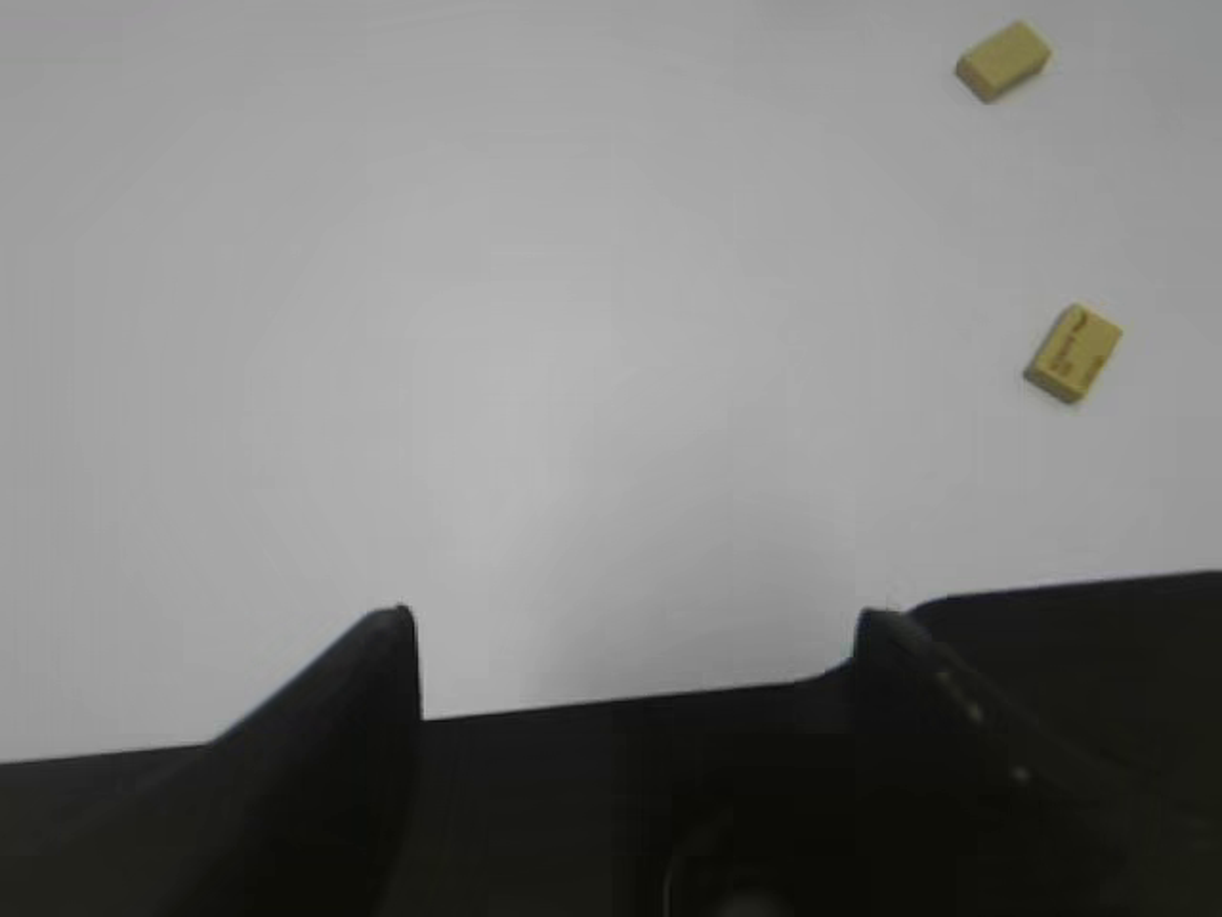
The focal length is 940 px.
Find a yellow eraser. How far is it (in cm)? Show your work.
Location: (1012, 56)
Endpoints: (989, 39), (1017, 83)
Apparent size = sqrt((1017 - 989)^2 + (83 - 39)^2) = 52 px
Actual size ≈ 2.2 cm
Distance from the camera = focal length * actual size / apparent size = 940 * 2.2 / 52 = 39.8 cm
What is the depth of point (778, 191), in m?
0.38
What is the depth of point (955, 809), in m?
0.09
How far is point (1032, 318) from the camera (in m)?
0.36
